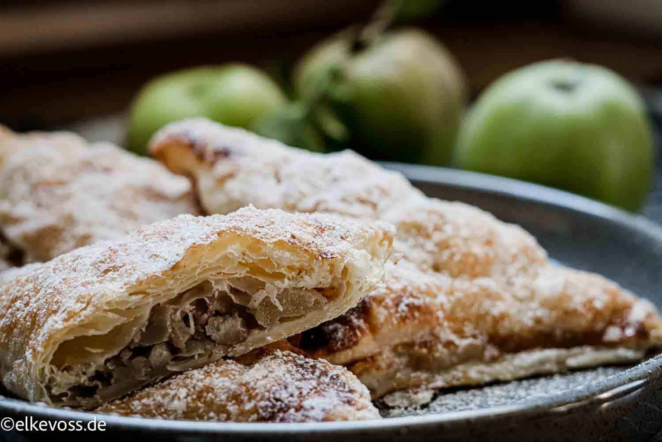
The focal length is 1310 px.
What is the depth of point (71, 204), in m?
0.39
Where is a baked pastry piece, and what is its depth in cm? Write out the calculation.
Location: (255, 391)
Edges: (98, 409), (364, 387)
Span in the image = √((364 - 98)² + (409 - 387)²) = 267 px
Actual span ≈ 6.1 cm
Distance = focal length × actual span / span in the image = 1310 × 6.1 / 267 = 29.9 cm
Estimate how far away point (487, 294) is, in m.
0.36
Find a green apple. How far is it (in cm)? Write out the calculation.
Location: (562, 132)
Edges: (467, 115), (652, 149)
Span in the image = √((652 - 467)² + (149 - 115)²) = 188 px
Actual span ≈ 7.6 cm
Distance = focal length × actual span / span in the image = 1310 × 7.6 / 188 = 53.0 cm
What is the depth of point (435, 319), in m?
0.34
